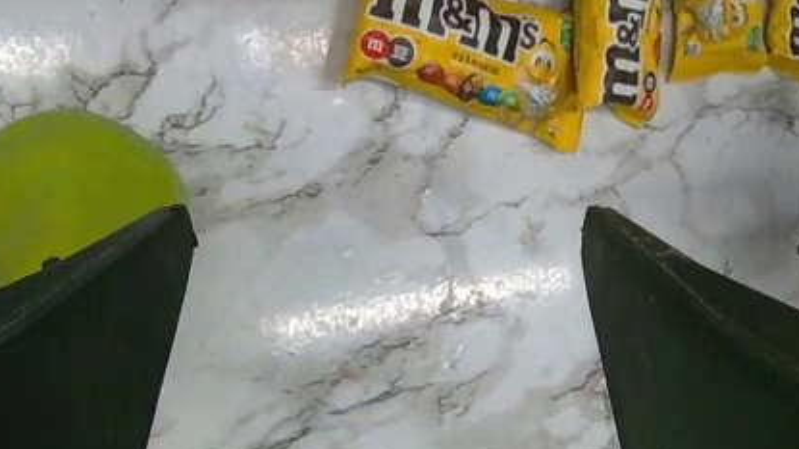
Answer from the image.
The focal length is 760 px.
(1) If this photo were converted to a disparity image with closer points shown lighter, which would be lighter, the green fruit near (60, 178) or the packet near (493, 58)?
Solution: The green fruit.
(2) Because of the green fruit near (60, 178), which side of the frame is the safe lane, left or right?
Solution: Right.
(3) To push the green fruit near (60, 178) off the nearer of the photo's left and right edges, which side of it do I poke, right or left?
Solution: Right.
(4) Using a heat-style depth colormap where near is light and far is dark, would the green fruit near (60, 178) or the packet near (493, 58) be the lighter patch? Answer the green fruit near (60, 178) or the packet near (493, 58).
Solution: The green fruit.
